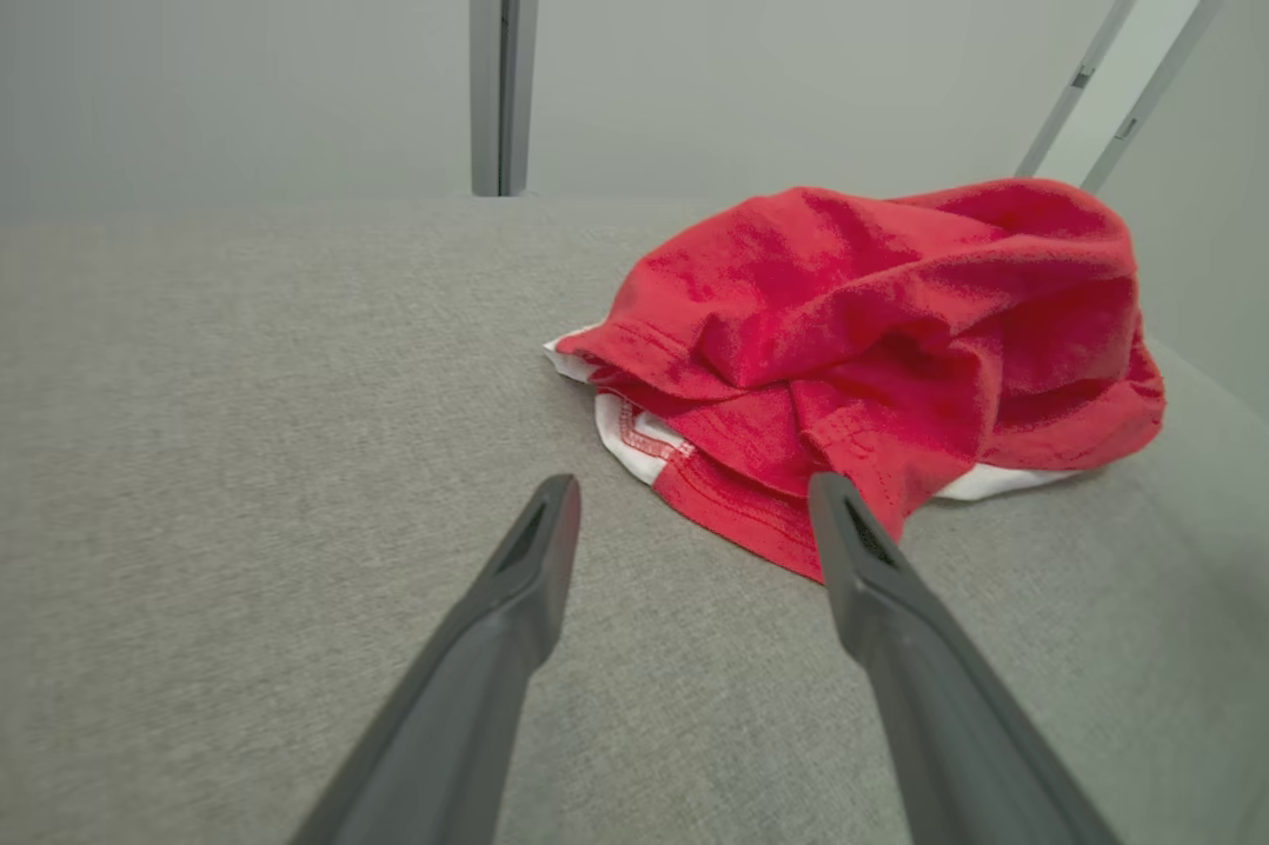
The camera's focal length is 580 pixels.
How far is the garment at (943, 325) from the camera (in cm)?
21.4
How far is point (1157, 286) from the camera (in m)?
0.934
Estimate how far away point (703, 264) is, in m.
0.220
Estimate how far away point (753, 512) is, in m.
0.211
